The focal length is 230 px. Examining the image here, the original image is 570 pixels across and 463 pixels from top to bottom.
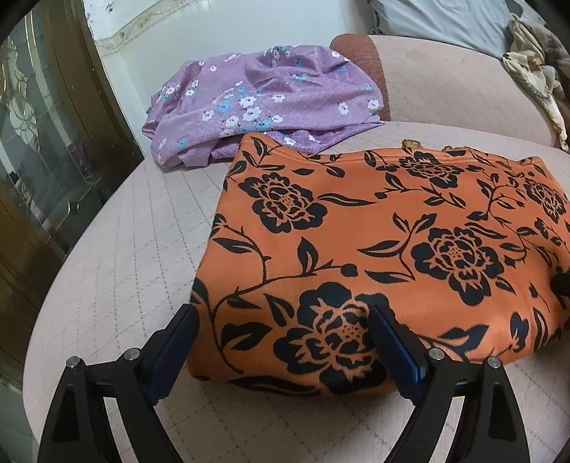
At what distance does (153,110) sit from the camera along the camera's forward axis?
0.523m

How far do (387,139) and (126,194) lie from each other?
51.1 cm

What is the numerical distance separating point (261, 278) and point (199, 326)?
4.9cm

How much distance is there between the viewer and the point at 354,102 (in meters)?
0.372

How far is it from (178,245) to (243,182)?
10.6 cm

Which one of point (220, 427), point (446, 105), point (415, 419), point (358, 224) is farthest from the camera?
point (446, 105)

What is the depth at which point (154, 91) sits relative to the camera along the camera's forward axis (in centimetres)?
72.5

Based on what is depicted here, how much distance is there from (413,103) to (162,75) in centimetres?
89.0

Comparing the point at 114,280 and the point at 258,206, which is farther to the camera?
the point at 114,280

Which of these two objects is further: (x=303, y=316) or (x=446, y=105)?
(x=446, y=105)

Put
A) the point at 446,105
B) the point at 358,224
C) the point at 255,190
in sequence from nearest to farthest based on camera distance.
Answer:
the point at 358,224 < the point at 255,190 < the point at 446,105

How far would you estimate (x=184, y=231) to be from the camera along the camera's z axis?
25.3cm

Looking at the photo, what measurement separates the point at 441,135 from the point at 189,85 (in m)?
0.642

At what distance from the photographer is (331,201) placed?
19.9cm

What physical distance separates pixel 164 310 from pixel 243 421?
119mm

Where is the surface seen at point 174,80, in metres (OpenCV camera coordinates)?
(-0.326, -0.456, 0.523)

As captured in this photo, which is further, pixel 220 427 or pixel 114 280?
pixel 114 280

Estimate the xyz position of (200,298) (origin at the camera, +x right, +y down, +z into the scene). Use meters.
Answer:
(-0.051, 0.040, 0.128)

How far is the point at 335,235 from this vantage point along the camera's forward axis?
0.557 ft

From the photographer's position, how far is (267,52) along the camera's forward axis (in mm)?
432

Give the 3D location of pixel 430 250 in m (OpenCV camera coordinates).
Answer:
(0.104, 0.012, 0.141)

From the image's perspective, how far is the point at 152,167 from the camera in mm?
450

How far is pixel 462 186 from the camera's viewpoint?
0.186 metres
